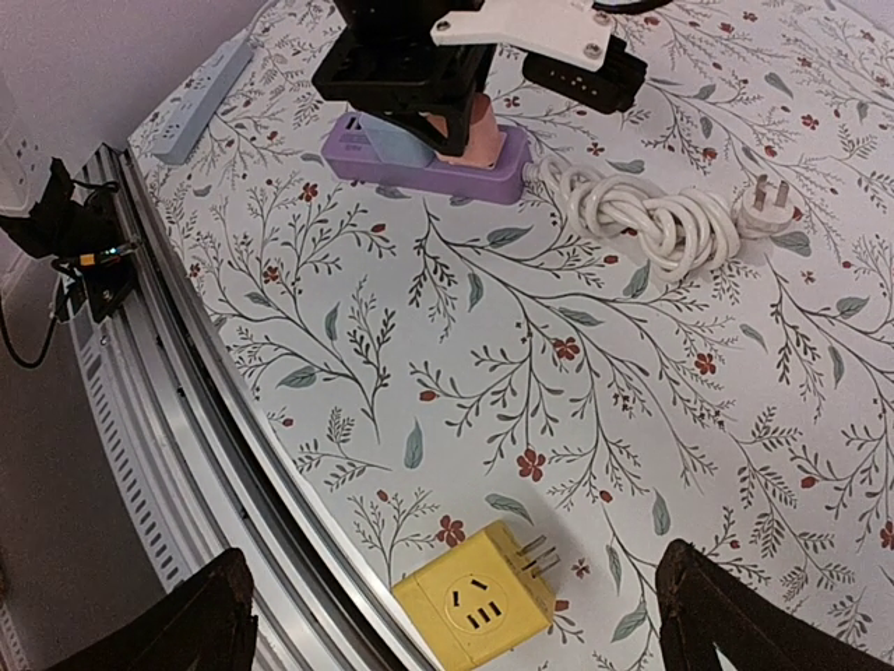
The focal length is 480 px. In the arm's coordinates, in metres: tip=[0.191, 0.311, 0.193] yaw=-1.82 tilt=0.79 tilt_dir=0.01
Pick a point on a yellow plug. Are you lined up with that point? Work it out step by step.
Yellow plug: pixel (482, 597)
Going straight down, the gripper lands at: (534, 520)
Error right in the image ≈ -0.020 m
Error up in the image ≈ -0.033 m
Image right, in the arm's axes = (cos(yaw), sin(yaw)) = (cos(-1.82), sin(-1.82)) = (-0.247, -0.969)
Image up, in the arm's axes = (-sin(yaw), cos(yaw)) = (0.969, -0.247)
Move = error right × image right + error up × image up = -0.020 × (-0.247, -0.969) + (-0.033) × (0.969, -0.247) = (-0.027, 0.028) m
Target = tip + move = (0.191, 0.311) + (-0.027, 0.028) = (0.164, 0.339) m
Length of the move = √((-0.027)² + 0.028²) = 0.039 m
Lined up (within 0.02 m)? 0.039 ≥ 0.02, so no
